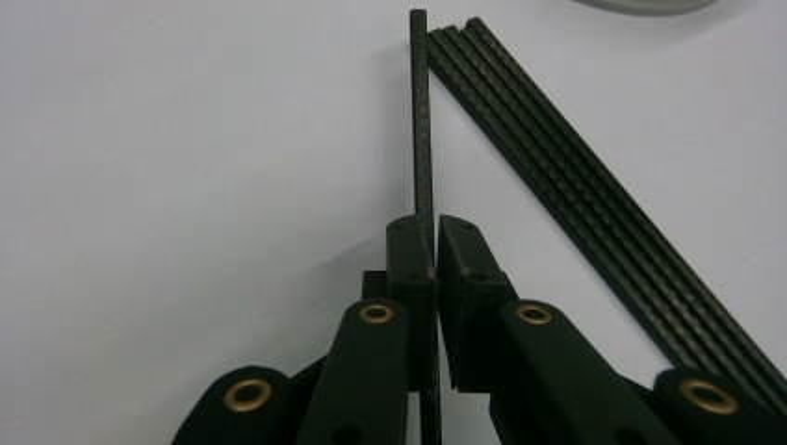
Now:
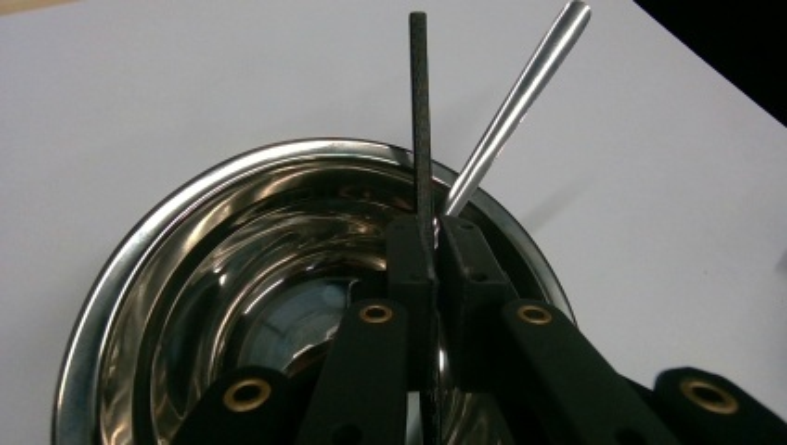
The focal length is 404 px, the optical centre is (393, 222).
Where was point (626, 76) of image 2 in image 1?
out of view
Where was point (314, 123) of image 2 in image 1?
out of view
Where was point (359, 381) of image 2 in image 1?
on the gripper
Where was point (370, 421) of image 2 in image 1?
on the gripper
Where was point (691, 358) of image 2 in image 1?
out of view
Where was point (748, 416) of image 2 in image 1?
on the gripper
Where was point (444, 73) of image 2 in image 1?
out of view
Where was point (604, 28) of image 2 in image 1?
out of view
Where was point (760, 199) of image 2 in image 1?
out of view
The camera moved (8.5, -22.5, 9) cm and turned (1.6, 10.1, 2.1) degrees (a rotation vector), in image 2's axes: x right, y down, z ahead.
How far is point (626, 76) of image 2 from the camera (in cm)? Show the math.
Match in image 1: out of view, so can't triangulate
Depth: about 29.4 cm
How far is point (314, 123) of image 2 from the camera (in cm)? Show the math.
Match in image 1: out of view, so can't triangulate
Depth: about 20.3 cm
